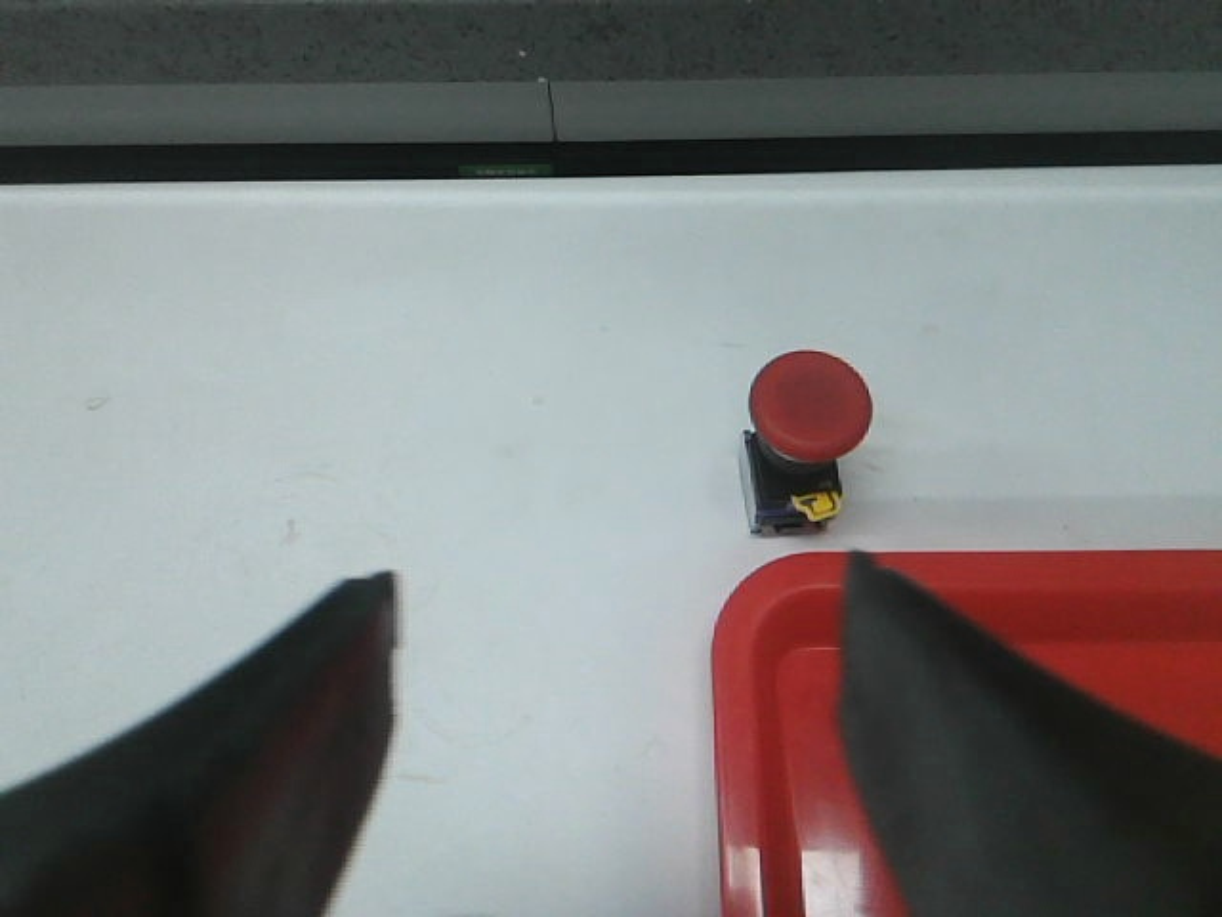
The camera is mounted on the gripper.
If each half of the frame held a separate inventory, which half's inventory, left or right, would be missing the red tray near 1127,621?
(A) left
(B) right
=> A
To protect a centred gripper from the red tray near 1127,621, on which side should a bumper pad go, left or right?
(A) left
(B) right
=> B
If one arm comes in from the left edge of the photo and another from the right, which arm is farther from the red button near 812,409, right or left?
(A) left
(B) right
=> A
If the picture stays fixed, which way must the frame move to put the red button near 812,409 in the centre, left or right?
(A) right
(B) left
=> A
